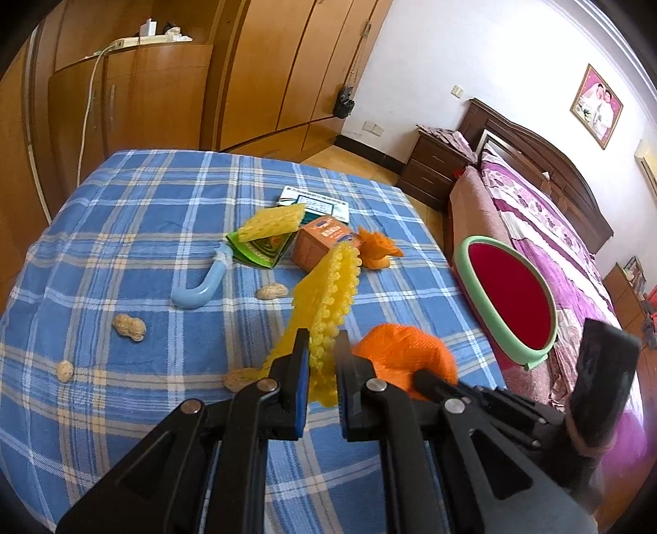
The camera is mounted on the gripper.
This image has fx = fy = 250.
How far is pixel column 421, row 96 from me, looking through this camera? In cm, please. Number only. 158.7
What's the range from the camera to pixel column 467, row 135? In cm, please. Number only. 161.8
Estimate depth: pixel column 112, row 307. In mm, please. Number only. 157
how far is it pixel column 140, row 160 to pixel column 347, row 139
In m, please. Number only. 2.081
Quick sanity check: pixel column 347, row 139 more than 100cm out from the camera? yes
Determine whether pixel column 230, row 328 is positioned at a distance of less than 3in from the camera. no
